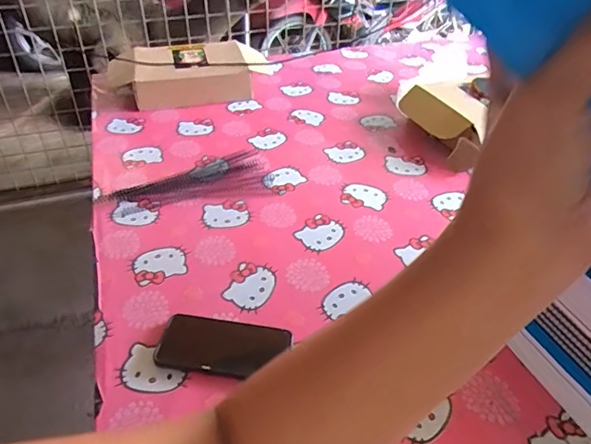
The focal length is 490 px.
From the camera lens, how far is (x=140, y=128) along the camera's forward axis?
1072 mm

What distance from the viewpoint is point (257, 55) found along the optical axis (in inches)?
48.82

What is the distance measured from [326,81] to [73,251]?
0.974 meters

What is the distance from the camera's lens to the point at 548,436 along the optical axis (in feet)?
1.791

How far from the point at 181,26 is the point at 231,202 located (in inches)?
28.72

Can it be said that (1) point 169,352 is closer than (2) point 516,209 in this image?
No

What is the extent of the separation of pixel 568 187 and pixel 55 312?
1836mm

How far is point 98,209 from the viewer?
833 millimetres

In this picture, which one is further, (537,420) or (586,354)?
(537,420)

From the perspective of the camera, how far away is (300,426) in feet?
0.810

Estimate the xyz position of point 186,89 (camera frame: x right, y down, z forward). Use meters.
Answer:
(-0.253, -0.307, 1.130)

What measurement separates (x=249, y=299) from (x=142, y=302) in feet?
0.497

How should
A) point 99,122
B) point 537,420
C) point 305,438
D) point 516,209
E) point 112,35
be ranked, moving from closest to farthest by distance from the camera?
point 516,209, point 305,438, point 537,420, point 99,122, point 112,35

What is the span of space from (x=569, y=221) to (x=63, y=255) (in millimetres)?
1643

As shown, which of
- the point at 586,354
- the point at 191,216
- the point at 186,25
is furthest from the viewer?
the point at 186,25

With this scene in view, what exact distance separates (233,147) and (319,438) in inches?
32.17

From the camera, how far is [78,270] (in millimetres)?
1641

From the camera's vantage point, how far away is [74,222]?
150.3cm

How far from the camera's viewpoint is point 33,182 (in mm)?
1475

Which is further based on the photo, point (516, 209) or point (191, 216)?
point (191, 216)

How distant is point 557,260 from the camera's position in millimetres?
188

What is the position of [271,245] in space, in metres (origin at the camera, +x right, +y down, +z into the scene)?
(-0.039, 0.037, 0.774)

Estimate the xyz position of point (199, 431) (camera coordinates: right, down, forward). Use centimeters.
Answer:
(-5.0, 10.9, 25.5)
